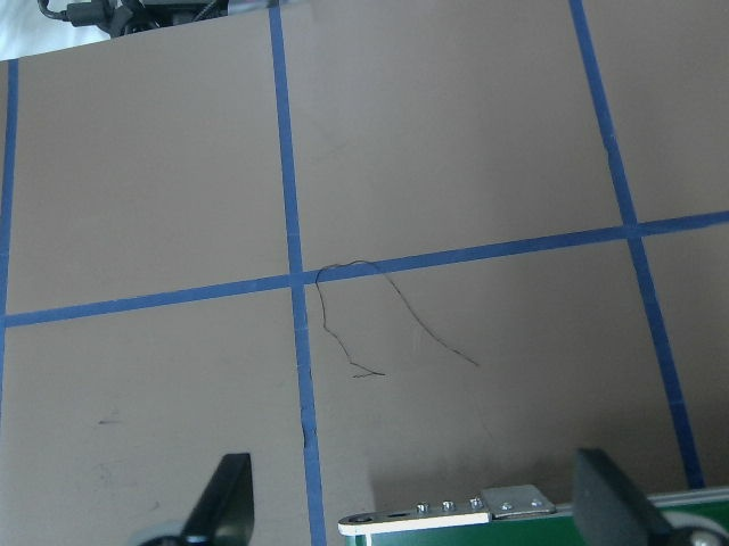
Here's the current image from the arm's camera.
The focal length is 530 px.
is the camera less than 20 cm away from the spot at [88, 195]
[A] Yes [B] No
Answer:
B
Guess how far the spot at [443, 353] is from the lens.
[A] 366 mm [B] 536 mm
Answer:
A
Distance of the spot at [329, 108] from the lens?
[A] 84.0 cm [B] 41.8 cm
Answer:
B
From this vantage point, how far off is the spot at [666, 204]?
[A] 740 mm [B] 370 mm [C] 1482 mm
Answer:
B
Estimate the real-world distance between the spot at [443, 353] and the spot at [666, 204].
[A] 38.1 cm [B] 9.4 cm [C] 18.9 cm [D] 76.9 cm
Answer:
C
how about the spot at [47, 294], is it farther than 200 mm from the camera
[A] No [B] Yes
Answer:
B
